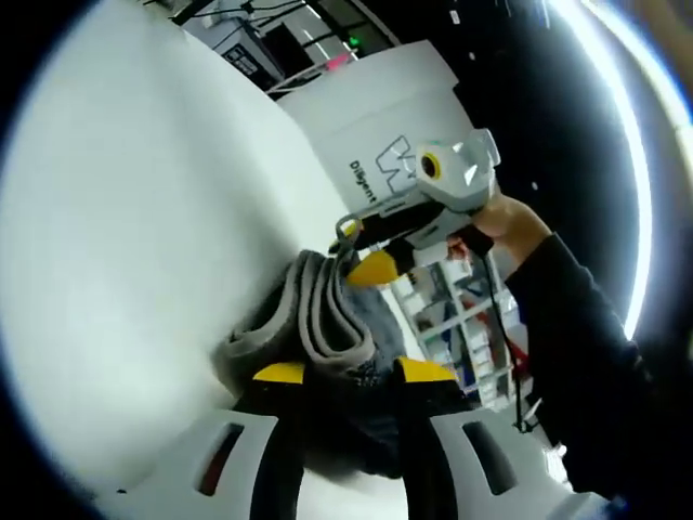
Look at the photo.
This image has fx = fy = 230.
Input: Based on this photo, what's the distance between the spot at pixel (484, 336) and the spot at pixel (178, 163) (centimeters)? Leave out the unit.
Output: 340.4
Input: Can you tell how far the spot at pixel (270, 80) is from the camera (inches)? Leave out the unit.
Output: 70.2
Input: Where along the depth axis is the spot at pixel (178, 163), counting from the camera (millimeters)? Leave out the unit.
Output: 116
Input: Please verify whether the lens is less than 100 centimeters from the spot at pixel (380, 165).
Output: no
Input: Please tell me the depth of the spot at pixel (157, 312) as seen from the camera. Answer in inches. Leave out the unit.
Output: 2.8
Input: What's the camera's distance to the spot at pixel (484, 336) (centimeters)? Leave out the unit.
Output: 265.5
